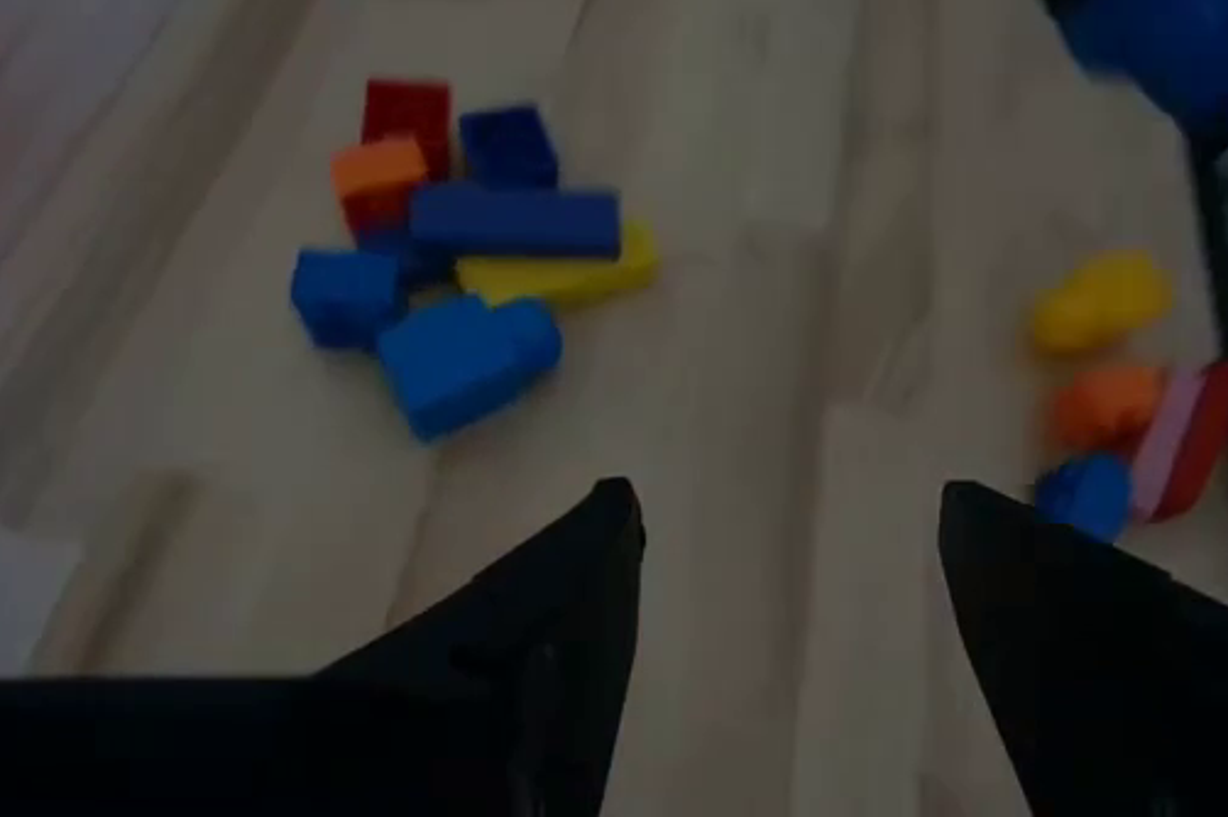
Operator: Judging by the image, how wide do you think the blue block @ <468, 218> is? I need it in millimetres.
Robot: 25
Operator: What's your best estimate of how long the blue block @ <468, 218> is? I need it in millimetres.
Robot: 76
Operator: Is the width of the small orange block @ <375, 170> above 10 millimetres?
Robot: Yes
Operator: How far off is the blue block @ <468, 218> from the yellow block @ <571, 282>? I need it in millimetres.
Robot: 44
